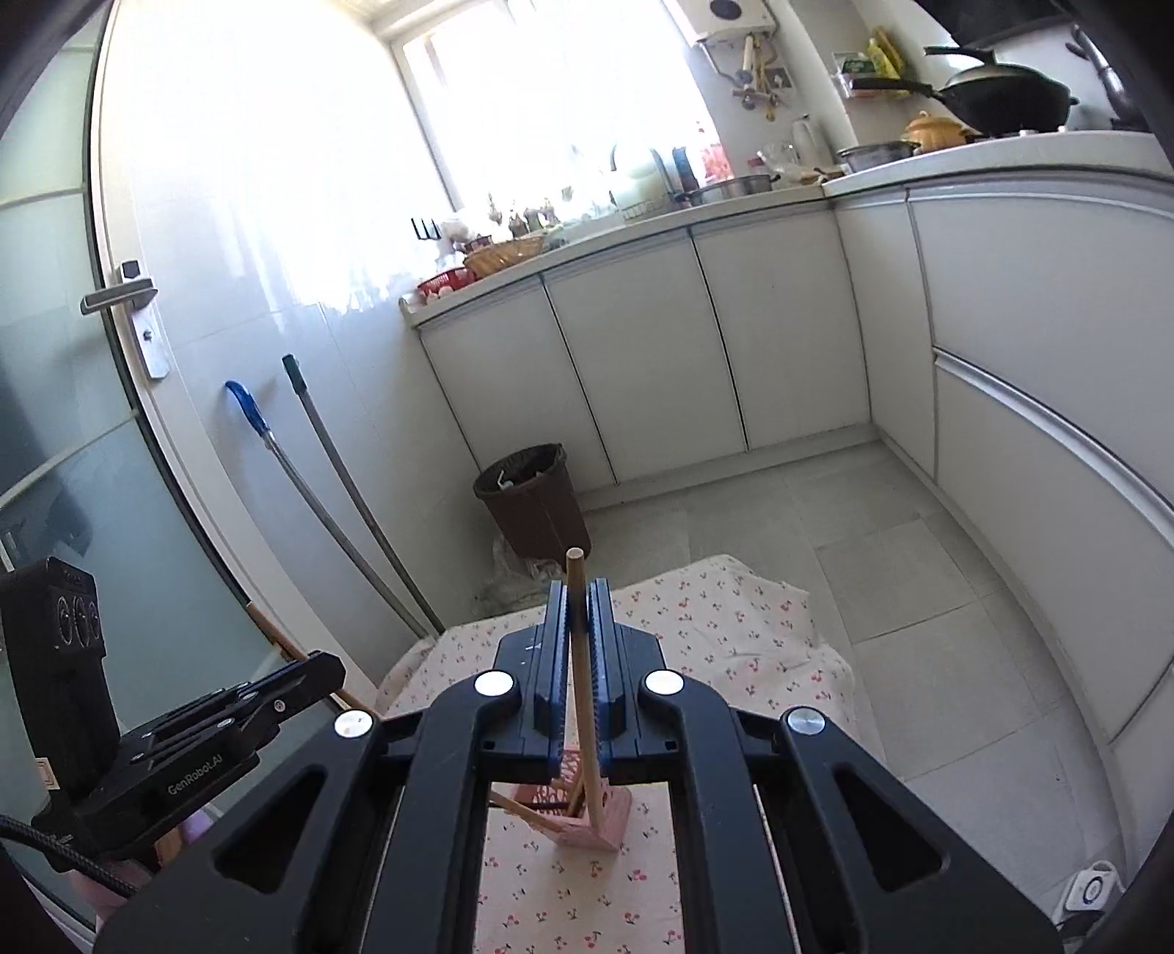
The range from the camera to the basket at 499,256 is 119 centimeters.
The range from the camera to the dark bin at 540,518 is 114 centimeters.
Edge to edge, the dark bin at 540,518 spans 22 centimeters.
